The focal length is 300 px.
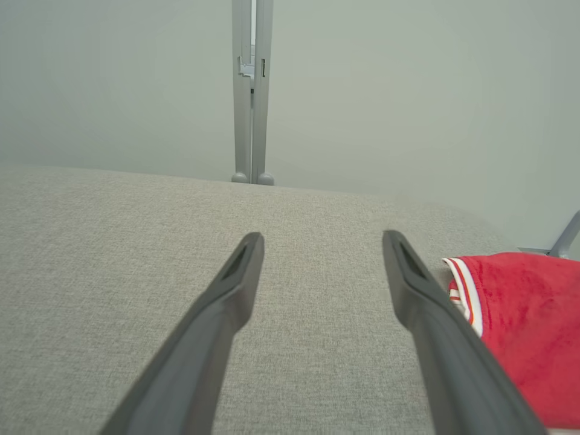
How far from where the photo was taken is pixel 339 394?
19.3cm

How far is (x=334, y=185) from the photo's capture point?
775 mm

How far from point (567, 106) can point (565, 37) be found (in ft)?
0.51

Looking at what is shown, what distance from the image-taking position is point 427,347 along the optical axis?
67 millimetres

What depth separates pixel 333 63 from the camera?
0.63m

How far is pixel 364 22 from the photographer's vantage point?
0.59m

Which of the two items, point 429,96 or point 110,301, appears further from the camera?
point 429,96

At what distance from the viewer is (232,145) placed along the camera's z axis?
0.72m

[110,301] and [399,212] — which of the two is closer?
[110,301]

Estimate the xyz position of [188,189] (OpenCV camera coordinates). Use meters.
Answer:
(-0.135, -0.038, 0.409)

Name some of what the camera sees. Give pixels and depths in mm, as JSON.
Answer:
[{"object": "garment", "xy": [577, 338], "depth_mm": 191}]

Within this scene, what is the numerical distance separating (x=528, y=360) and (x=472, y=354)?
0.19 metres

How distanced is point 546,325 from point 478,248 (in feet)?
0.56

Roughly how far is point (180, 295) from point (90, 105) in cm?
64.6

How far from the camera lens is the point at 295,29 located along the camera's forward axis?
23.58 inches

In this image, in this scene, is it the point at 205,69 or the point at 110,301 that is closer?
the point at 110,301

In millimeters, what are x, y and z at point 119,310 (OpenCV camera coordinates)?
(-128, 70, 230)

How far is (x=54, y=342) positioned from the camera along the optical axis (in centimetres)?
20.5
